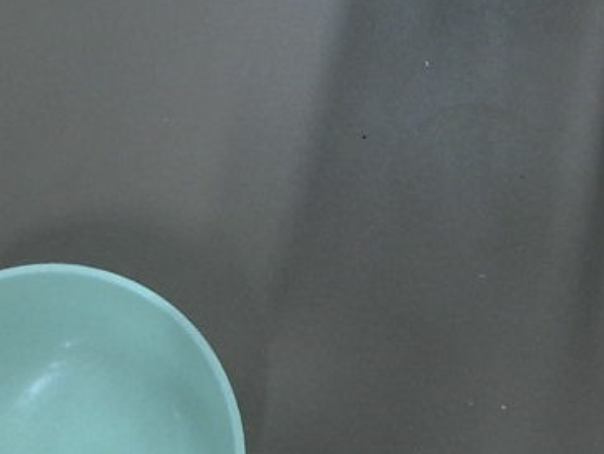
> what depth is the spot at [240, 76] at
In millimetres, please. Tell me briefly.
Roughly 335 mm.
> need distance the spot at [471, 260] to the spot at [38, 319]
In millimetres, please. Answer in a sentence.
I get 169 mm.
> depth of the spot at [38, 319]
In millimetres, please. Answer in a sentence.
I'd say 284 mm.
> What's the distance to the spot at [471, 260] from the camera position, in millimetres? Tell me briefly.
Estimated at 313 mm.
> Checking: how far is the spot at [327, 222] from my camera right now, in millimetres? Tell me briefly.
Approximately 319 mm.
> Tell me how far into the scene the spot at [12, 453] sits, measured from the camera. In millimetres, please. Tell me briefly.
299 mm from the camera.
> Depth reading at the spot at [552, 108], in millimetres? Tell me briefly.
Close to 324 mm.
